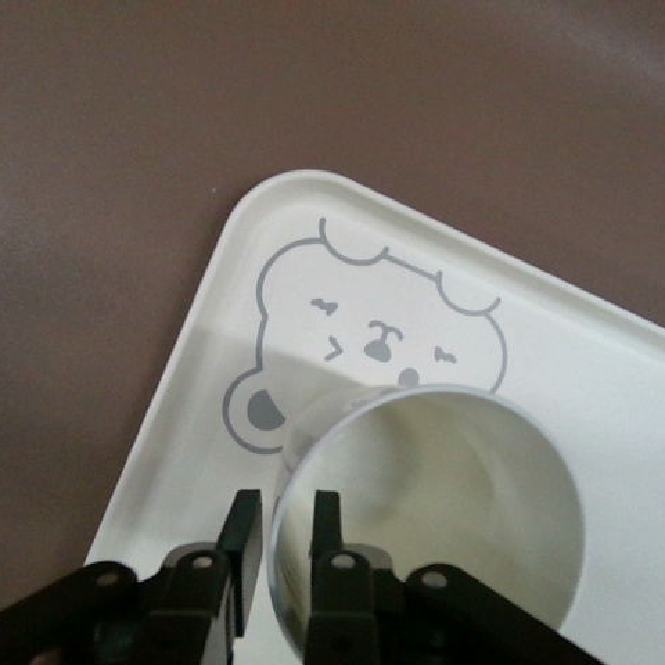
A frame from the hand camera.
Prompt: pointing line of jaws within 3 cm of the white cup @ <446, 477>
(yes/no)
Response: No.

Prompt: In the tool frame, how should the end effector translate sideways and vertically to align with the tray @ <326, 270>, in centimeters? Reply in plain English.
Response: The gripper should go 1.2 cm to the right and 8.4 cm up.

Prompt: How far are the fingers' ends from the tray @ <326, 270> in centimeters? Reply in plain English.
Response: The gap is 9.6 cm.

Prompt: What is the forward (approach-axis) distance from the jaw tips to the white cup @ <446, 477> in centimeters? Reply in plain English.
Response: 2.7 cm from the fingertips.

